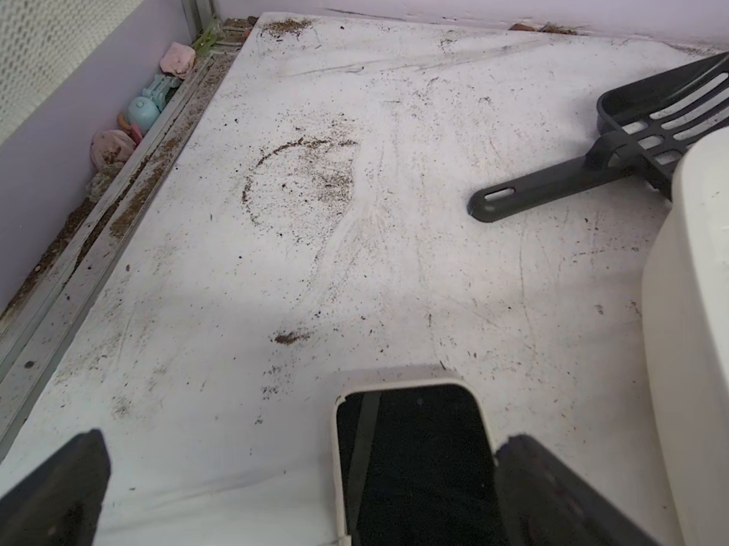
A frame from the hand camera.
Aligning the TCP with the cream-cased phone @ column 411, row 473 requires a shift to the right.
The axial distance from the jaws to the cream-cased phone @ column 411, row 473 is 2.2 inches.
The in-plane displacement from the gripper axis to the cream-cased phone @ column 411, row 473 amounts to 1.9 inches right and 3.5 inches down.
